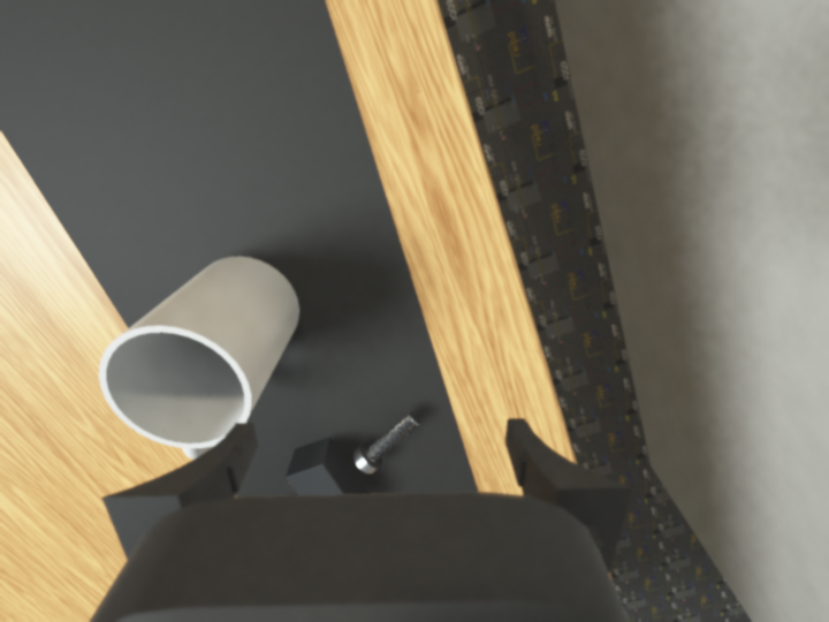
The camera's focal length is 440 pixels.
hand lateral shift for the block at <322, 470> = left by 54 mm
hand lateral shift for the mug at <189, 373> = left by 125 mm
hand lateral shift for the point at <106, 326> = left by 204 mm
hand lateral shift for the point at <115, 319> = left by 196 mm
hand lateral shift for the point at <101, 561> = left by 286 mm
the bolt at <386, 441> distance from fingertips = 186 mm
